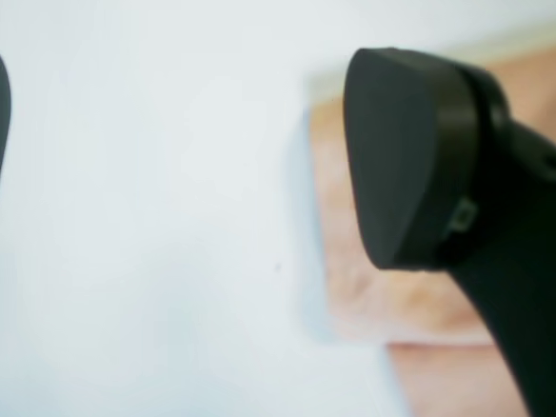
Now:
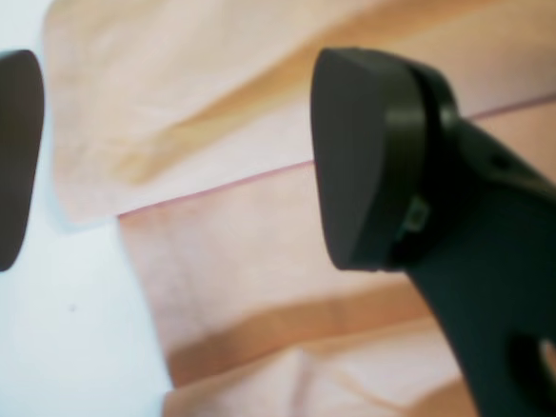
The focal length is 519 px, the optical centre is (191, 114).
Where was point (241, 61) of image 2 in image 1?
[430, 30]
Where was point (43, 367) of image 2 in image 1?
[239, 329]
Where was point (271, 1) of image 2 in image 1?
out of view
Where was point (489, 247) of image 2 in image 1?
on the gripper
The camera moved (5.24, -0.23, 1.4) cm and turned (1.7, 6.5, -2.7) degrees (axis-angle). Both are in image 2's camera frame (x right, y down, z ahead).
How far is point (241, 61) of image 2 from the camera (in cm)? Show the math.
In image 1: (430, 30)
Lens distortion: small
With the camera's turn undone = (430, 30) rotated by (-1.7, -6.5, 2.7) degrees = (364, 59)
Parallax in x = 364 - 241 = 123 px
Pixels from centre = 364 - 191 = 173 px
Depth = (focal length × move right - pixels from centre × move ahead) / parallax = (519 × 5.24 - 173 × 1.4) / 123 = (2719.56 - 242.2) / 123 = 2477.36 / 123 = 20.1 cm
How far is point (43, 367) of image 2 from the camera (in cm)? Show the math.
In image 1: (239, 329)
Lens distortion: small
With the camera's turn undone = (239, 329) rotated by (-1.7, -6.5, 2.7) degrees = (170, 347)
Parallax in x = 170 - 43 = 127 px
Pixels from centre = 170 - 191 = -21 px
Depth = (focal length × move right - pixels from centre × move ahead) / parallax = (519 × 5.24 - (-21) × 1.4) / 127 = (2719.56 - (-29.4)) / 127 = 2748.96 / 127 = 21.6 cm
